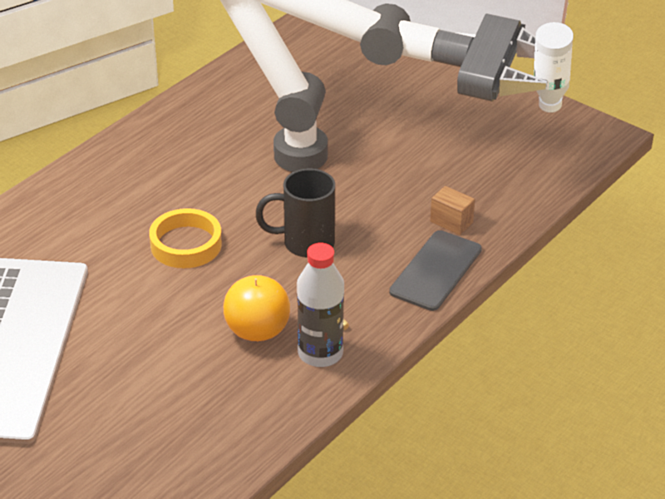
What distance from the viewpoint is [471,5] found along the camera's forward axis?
2928 mm

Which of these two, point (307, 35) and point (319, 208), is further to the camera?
point (307, 35)

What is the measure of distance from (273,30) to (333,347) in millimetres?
458

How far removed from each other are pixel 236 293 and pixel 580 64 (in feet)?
6.45

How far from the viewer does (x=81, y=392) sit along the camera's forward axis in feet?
5.91

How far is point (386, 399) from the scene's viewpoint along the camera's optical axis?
9.082 ft

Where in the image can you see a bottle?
(553, 63)

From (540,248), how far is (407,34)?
335mm

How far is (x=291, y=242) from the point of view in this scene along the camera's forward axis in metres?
1.98

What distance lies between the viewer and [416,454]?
266.8 centimetres

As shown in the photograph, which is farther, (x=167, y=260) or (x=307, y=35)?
(x=307, y=35)

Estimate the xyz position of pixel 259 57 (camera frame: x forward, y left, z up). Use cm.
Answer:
(203.0, 9.7, 25.4)

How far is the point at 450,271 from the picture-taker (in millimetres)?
1956

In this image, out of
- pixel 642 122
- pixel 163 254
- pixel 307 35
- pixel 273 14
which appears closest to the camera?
pixel 163 254

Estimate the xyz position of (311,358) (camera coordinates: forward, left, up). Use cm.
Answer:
(182.9, 2.5, -13.1)

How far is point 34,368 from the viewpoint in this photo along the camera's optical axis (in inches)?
71.36

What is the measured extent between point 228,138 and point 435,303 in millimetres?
452

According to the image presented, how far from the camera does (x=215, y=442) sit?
1.74 meters
